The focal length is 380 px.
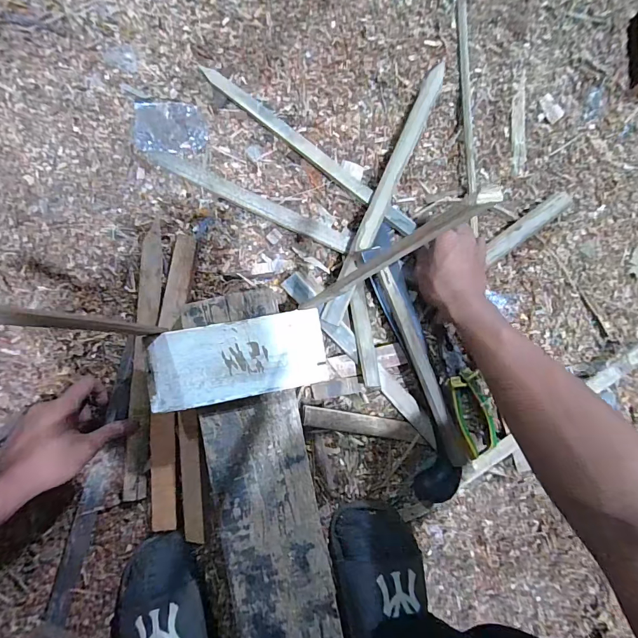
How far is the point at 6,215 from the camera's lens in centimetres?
43.8

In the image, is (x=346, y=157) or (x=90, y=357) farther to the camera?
(x=346, y=157)

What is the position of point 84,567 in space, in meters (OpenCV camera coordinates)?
(-0.292, 0.310, 0.467)

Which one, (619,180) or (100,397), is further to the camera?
(619,180)

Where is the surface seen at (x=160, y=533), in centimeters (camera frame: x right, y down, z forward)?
(-20.4, 27.6, 48.4)

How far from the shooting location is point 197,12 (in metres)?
0.506

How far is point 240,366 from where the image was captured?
427mm

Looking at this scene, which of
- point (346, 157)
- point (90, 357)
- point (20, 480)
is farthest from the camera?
point (346, 157)

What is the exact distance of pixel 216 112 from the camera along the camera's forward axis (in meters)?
0.509

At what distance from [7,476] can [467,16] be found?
79.3 centimetres

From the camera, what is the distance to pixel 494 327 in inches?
15.04

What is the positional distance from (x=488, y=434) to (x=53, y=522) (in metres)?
0.563

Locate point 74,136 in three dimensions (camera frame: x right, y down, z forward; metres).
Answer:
(-0.316, -0.235, 0.484)

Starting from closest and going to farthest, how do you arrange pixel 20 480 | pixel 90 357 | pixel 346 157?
pixel 20 480 → pixel 90 357 → pixel 346 157

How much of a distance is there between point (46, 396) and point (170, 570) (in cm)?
26.2

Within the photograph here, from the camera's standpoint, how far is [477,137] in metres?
0.550

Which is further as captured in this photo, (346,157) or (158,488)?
(346,157)

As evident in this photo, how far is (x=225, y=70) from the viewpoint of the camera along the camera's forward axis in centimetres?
50.9

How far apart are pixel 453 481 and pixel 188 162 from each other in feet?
1.744

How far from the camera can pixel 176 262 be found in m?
0.469

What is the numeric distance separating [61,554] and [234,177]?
530 mm

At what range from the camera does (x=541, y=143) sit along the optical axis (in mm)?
563

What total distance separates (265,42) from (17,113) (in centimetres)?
33.0
